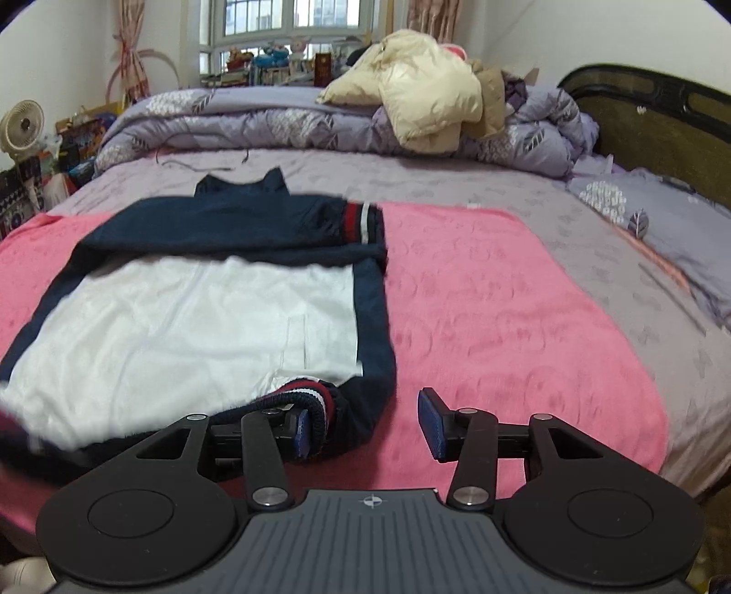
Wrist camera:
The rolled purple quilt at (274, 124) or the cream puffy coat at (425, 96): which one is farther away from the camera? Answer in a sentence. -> Of the rolled purple quilt at (274, 124) and the cream puffy coat at (425, 96), the camera is farther from the rolled purple quilt.
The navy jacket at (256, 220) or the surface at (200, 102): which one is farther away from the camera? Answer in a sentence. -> Of the navy jacket at (256, 220) and the surface at (200, 102), the camera is farther from the surface at (200, 102).
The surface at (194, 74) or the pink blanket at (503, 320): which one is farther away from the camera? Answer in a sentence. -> Of the surface at (194, 74) and the pink blanket at (503, 320), the camera is farther from the surface at (194, 74).
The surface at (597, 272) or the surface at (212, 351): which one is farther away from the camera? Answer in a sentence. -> Of the surface at (597, 272) and the surface at (212, 351), the camera is farther from the surface at (597, 272).
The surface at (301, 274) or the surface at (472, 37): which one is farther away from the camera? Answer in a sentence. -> Of the surface at (301, 274) and the surface at (472, 37), the camera is farther from the surface at (472, 37).
